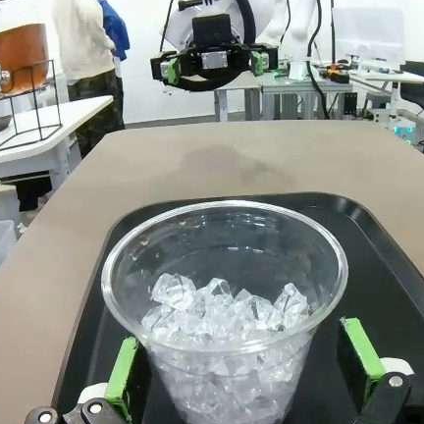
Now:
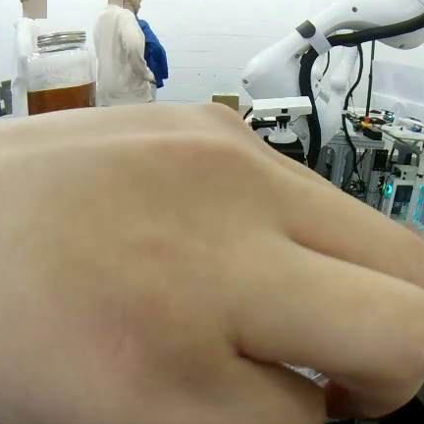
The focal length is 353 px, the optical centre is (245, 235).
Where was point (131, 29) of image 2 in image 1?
[87, 1]
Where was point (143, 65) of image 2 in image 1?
[102, 33]
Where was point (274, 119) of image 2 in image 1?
out of view
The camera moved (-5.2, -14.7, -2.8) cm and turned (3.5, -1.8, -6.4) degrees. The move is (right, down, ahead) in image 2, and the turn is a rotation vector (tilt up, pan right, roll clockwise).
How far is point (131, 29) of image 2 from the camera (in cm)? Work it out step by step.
In image 1: (87, 1)
Lens distortion: too large to triangulate
Depth: about 162.4 cm
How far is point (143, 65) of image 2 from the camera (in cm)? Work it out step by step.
In image 1: (102, 33)
Lens distortion: too large to triangulate
Depth: about 175.4 cm
